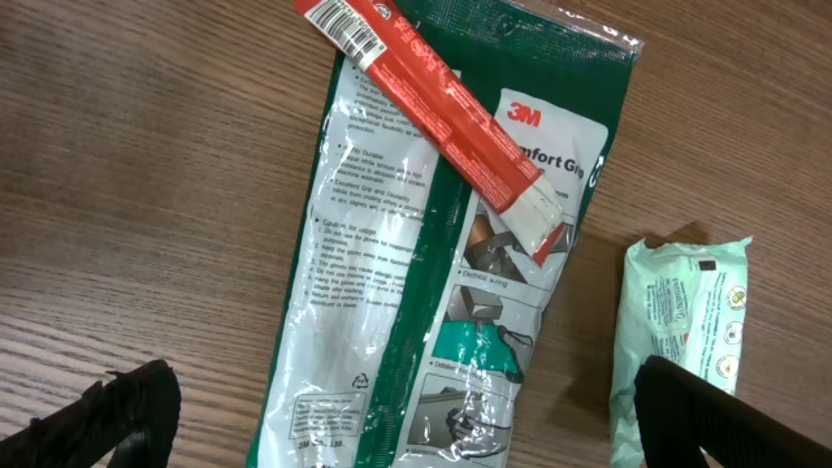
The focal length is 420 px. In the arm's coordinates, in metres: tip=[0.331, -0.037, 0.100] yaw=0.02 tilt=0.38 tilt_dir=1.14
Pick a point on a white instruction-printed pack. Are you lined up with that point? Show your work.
White instruction-printed pack: pixel (420, 291)
Going straight down, the gripper lands at: (377, 282)
Gap right in the picture: about 0.021 m
Gap up in the picture: about -0.005 m
Picture right, in the arm's axes = (cos(yaw), sin(yaw)) = (cos(0.02), sin(0.02)) = (1.000, 0.020)
Picture up, in the arm's axes = (-sin(yaw), cos(yaw)) = (-0.020, 1.000)
Move = gap right * picture right + gap up * picture up = 0.021 * (1.000, 0.020) + (-0.005) * (-0.020, 1.000) = (0.021, -0.005) m
New position = tip + move = (0.331, -0.037) + (0.021, -0.005) = (0.352, -0.042) m
Length of the move = sqrt(0.021^2 + (-0.005)^2) = 0.022 m
Lined up (within 0.02 m)? 0.022 >= 0.02, so no
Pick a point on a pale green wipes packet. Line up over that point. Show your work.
Pale green wipes packet: pixel (685, 280)
Going straight down, the gripper lands at: (377, 282)
Gap right in the picture: about 0.150 m
Gap up in the picture: about 0.000 m
Picture right, in the arm's axes = (cos(yaw), sin(yaw)) = (cos(0.02), sin(0.02)) = (1.000, 0.020)
Picture up, in the arm's axes = (-sin(yaw), cos(yaw)) = (-0.020, 1.000)
Move = gap right * picture right + gap up * picture up = 0.150 * (1.000, 0.020) + 0.000 * (-0.020, 1.000) = (0.150, 0.003) m
New position = tip + move = (0.331, -0.037) + (0.150, 0.003) = (0.481, -0.034) m
Length of the move = sqrt(0.150^2 + 0.003^2) = 0.150 m
Lined up already (within 0.02 m)? 0.150 >= 0.02, so no
